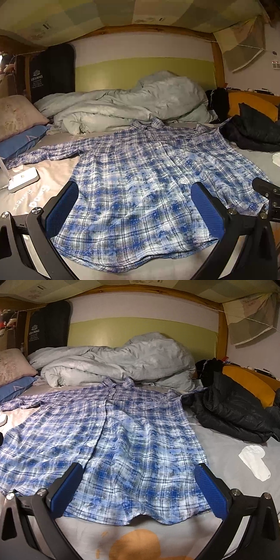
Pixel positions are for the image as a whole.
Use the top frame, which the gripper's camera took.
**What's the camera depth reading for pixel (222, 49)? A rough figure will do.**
90 centimeters

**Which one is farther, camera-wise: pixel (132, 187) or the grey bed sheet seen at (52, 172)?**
The grey bed sheet seen at (52, 172)

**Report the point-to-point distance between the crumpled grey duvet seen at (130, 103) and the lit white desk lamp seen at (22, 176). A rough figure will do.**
84 centimeters

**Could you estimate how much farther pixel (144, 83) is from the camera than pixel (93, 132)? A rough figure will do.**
32 centimeters

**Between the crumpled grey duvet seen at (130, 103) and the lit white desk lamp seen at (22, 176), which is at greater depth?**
The crumpled grey duvet

